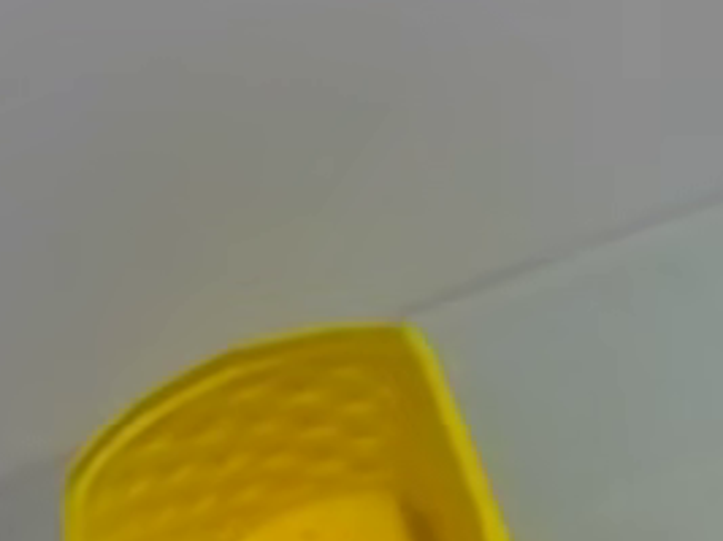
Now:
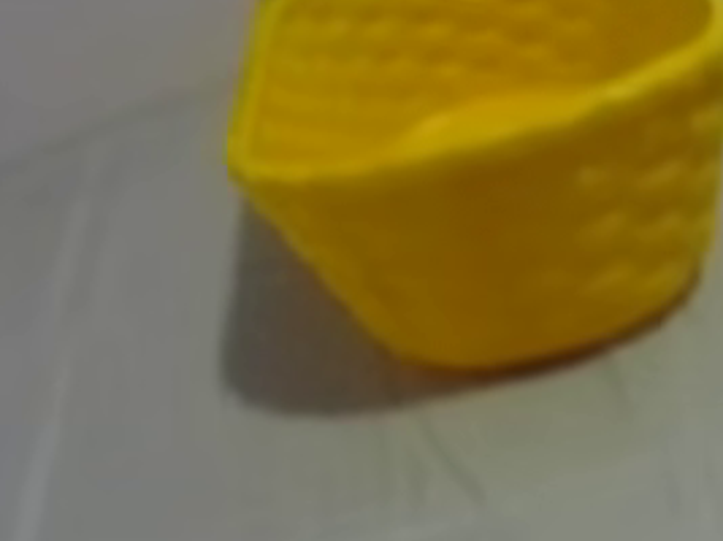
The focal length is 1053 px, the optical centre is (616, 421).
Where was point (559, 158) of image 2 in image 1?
out of view
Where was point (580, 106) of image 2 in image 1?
out of view
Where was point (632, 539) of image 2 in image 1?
out of view
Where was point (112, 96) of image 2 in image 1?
out of view
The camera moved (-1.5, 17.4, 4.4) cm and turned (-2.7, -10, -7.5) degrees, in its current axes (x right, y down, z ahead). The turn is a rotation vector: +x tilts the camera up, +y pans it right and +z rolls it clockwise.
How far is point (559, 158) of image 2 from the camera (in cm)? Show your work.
Same point in image 1: out of view, so can't triangulate
Estimated depth ≈ 32.3 cm
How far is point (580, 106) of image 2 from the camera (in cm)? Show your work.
Same point in image 1: out of view, so can't triangulate
Estimated depth ≈ 31.4 cm
